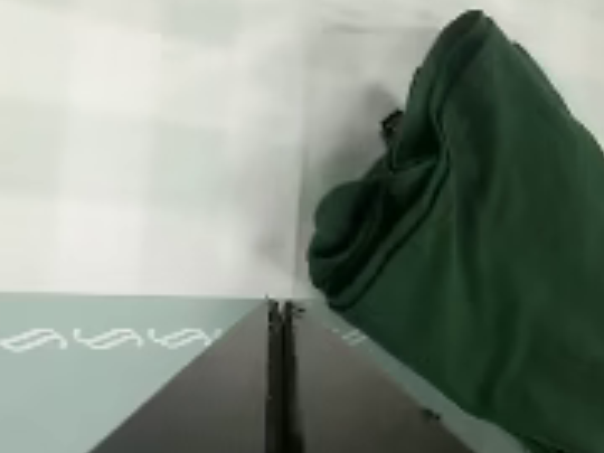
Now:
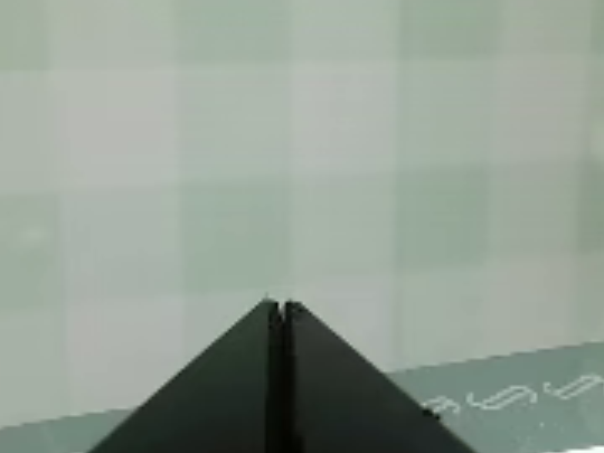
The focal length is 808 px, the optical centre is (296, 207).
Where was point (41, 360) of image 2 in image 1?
[30, 240]
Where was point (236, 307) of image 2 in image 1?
[180, 223]
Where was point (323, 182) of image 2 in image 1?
[248, 140]
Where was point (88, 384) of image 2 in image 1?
[63, 268]
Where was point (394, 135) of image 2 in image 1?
[296, 116]
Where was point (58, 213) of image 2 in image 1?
[62, 121]
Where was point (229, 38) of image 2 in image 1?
[196, 22]
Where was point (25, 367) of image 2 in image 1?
[15, 243]
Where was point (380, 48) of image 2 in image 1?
[291, 53]
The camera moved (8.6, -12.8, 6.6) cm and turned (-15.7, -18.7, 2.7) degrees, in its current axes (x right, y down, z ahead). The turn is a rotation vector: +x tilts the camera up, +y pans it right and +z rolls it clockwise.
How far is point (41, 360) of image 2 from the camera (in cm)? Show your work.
Match in image 1: (30, 240)
Lens distortion: small
Without the rotation = (30, 240) rotated by (15.7, 18.7, -2.7) degrees = (298, 23)
Shift in y = 23 - 360 = -337 px
Pixels from centre = 23 - 207 = -184 px
Depth = (focal length * move down - pixels from centre * move ahead) / shift = (808 * (-12.8) - (-184) * 6.6) / (-337) = (-10342.4 - (-1214.4)) / (-337) = -9128 / (-337) = 27.1 cm
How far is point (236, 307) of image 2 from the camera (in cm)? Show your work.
Match in image 1: (180, 223)
Lens distortion: small
Without the rotation = (180, 223) rotated by (15.7, 18.7, -2.7) degrees = (444, -6)
Shift in y = -6 - 307 = -313 px
Pixels from centre = -6 - 207 = -213 px
Depth = (focal length * move down - pixels from centre * move ahead) / shift = (808 * (-12.8) - (-213) * 6.6) / (-313) = (-10342.4 - (-1405.8)) / (-313) = -8936.6 / (-313) = 28.6 cm
